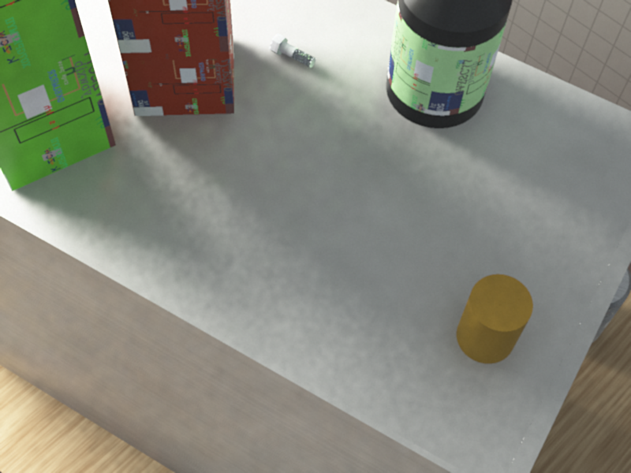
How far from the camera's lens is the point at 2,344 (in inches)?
36.70

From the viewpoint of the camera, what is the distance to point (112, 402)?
866mm

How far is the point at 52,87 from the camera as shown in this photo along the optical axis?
54.6cm

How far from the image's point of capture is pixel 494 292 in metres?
0.52

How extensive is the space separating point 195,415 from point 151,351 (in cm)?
10.2

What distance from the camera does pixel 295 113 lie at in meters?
0.64

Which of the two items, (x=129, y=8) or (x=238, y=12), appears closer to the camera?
(x=129, y=8)

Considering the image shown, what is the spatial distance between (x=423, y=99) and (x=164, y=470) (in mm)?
547

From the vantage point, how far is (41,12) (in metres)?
0.50

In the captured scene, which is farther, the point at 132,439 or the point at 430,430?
the point at 132,439

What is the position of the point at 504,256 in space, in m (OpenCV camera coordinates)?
(0.118, 0.013, 0.588)

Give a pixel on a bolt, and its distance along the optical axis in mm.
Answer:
(290, 50), 653 mm

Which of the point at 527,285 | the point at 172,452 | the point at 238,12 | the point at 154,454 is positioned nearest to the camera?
the point at 527,285

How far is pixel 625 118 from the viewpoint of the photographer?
0.64 meters

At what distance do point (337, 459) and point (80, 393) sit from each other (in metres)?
0.39

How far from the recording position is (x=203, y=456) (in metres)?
0.84

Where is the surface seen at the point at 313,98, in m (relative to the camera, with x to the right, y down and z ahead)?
(-0.001, -0.095, 0.645)

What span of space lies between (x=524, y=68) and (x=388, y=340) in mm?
234
